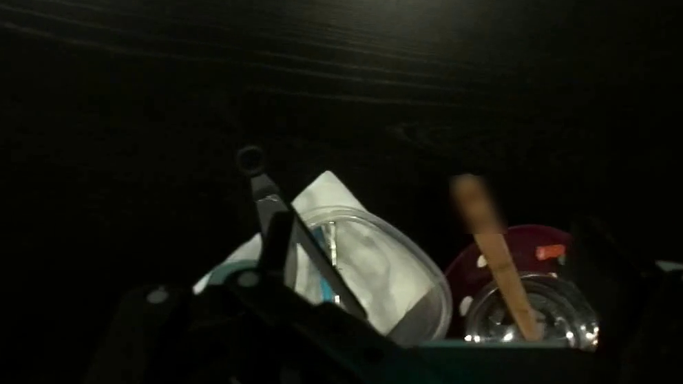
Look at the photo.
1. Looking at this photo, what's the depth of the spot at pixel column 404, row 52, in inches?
17.5
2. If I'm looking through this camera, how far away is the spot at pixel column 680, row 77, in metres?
0.495
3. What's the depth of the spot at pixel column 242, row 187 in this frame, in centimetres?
44.8
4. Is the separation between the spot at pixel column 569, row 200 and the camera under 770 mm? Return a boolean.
true
